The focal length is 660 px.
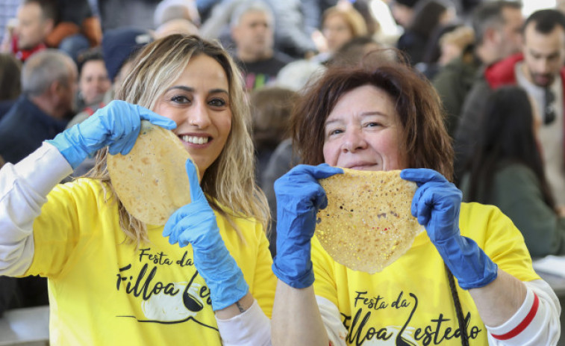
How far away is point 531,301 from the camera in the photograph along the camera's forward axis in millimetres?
1429

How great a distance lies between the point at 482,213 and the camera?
1635mm

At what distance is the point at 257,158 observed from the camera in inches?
120

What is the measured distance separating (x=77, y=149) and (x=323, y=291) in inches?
25.9

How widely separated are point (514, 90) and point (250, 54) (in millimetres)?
2046

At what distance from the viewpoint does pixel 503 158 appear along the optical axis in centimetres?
290

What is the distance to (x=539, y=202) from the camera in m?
2.81

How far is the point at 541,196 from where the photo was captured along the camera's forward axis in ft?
9.43

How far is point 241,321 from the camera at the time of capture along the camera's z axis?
146 centimetres

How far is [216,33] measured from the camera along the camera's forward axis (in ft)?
17.1

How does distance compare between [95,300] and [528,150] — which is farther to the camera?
[528,150]

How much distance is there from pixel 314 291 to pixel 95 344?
51cm

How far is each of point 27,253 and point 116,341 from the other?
278mm

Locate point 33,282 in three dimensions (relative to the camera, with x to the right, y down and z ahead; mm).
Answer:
(-978, 430, 2572)

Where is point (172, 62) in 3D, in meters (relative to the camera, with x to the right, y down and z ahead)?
(-0.28, -0.28, 1.68)

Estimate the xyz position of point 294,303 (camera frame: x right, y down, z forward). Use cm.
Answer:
(3, 28, 140)

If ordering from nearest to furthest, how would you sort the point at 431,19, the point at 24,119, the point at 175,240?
1. the point at 175,240
2. the point at 24,119
3. the point at 431,19

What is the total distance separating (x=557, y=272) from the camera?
8.07ft

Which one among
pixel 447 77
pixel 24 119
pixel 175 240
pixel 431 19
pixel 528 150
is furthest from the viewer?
pixel 431 19

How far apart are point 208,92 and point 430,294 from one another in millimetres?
753

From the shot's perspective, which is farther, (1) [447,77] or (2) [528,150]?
(1) [447,77]

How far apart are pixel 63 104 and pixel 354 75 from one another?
8.46 ft

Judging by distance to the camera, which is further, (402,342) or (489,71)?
(489,71)
